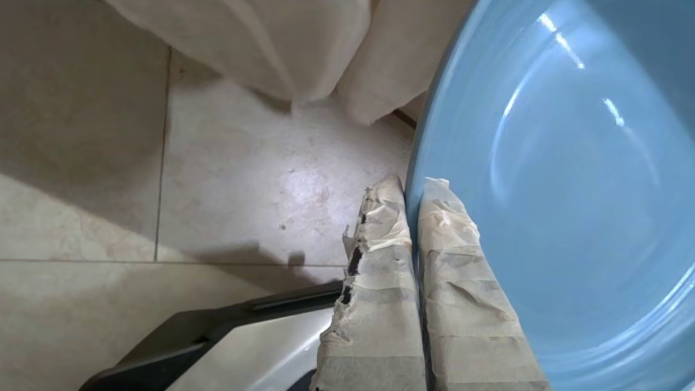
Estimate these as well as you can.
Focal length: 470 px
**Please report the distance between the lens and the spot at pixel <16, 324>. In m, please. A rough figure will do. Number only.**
0.58

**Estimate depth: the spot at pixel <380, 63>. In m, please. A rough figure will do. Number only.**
0.49

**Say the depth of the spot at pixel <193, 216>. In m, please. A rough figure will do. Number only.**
0.66

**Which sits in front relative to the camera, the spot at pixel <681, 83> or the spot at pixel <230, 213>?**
spot at pixel <681, 83>

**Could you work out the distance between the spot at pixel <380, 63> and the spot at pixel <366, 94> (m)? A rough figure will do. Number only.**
0.07

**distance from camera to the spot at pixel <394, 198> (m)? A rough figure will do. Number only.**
0.12

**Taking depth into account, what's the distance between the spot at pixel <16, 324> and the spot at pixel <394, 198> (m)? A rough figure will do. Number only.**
0.64

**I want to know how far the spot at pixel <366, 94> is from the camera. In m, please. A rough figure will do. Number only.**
0.56

